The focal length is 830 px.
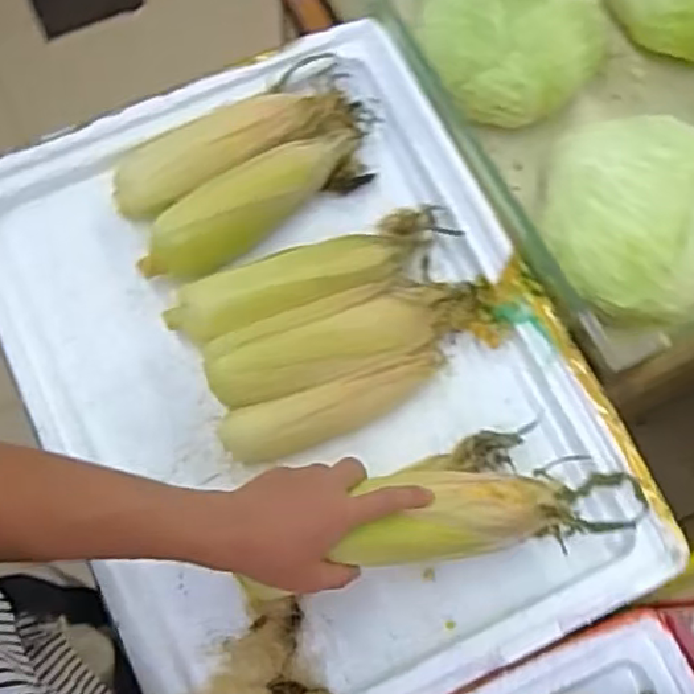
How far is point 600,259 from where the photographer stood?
728 mm

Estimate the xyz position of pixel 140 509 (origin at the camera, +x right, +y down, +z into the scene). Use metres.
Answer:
(-0.128, 0.101, 0.508)

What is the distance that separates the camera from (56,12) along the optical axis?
177.0 cm

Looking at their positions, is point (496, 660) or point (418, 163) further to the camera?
point (418, 163)

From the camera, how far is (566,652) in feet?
2.162

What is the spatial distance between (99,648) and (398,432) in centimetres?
31.7

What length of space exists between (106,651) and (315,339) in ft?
0.974

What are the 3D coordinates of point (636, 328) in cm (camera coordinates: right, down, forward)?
(25.4, -1.5, 74.2)

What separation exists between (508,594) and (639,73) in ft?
1.804

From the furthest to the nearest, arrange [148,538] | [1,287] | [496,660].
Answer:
[1,287] → [496,660] → [148,538]

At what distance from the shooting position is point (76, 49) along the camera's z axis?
1768 mm

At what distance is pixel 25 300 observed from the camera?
736 millimetres

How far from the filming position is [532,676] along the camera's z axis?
2.145 feet

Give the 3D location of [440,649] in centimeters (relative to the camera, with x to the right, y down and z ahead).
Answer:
(7.6, 24.6, 66.2)

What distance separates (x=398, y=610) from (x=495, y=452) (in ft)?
0.513

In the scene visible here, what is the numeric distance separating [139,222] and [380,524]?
14.67 inches

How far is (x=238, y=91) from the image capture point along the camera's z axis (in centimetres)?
81.3

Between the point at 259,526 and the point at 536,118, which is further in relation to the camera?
the point at 536,118

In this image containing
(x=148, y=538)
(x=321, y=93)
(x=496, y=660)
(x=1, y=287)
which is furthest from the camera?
(x=321, y=93)

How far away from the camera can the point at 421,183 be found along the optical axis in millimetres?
799

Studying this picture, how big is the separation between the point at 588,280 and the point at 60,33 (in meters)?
1.437

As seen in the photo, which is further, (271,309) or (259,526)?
(271,309)

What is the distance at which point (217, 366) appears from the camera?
27.09 inches
